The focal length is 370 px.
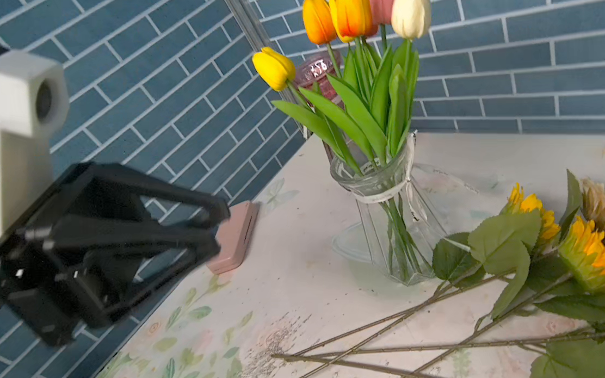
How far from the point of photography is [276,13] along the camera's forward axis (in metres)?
0.825

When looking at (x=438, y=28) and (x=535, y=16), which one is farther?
(x=438, y=28)

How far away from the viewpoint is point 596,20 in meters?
0.432

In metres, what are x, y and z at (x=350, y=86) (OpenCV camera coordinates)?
(0.052, -0.097, 0.384)

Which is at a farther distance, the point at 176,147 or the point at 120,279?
the point at 176,147

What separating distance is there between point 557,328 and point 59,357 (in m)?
0.823

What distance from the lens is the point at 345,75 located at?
1.273ft

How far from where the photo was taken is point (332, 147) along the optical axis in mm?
429

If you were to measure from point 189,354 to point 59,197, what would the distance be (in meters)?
0.459

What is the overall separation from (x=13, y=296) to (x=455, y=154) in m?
0.592

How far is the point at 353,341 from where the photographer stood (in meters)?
0.460

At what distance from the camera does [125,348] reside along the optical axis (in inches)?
28.15

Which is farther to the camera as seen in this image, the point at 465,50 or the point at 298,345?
the point at 465,50

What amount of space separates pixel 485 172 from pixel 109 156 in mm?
668

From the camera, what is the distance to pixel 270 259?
2.222 feet

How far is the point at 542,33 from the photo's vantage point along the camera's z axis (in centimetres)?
48.6

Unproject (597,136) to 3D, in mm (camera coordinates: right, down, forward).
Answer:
(429, -72, 478)
